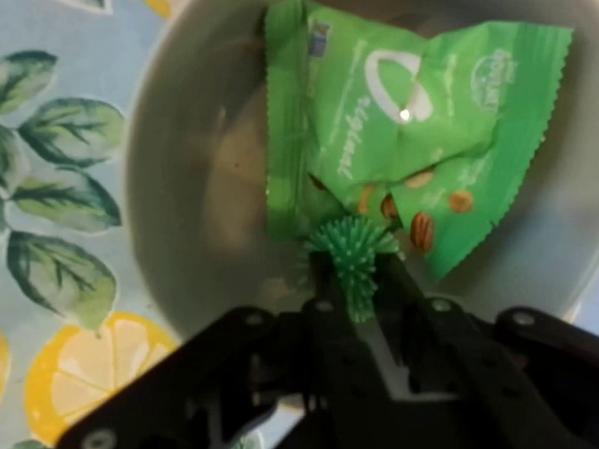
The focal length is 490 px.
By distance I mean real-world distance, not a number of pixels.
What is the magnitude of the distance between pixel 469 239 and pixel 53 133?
0.151 metres

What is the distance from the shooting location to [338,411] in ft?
0.271

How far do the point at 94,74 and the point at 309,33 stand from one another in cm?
7.8

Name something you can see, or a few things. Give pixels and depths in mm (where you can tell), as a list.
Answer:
- green toy [353,244]: 168 mm
- bowl [172,155]
- shiny green snack packet [407,129]: 155 mm

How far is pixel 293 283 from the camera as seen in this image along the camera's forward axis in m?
0.189

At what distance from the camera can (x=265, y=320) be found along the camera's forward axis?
0.119 m

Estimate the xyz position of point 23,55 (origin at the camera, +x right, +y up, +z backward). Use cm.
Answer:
(-9.6, 5.8, -16.5)

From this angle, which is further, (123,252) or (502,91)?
(123,252)

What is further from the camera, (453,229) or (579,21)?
(453,229)

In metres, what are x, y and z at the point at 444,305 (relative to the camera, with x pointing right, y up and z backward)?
(0.038, -0.021, -0.131)

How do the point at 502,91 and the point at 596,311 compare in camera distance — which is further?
the point at 596,311

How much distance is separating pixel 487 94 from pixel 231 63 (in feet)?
0.266

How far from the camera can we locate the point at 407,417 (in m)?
0.087

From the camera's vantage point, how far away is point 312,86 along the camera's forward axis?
0.506 ft

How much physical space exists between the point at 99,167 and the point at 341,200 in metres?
0.089

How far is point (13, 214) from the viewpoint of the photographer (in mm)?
170

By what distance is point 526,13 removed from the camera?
14.6 centimetres

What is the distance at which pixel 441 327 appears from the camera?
4.71 inches
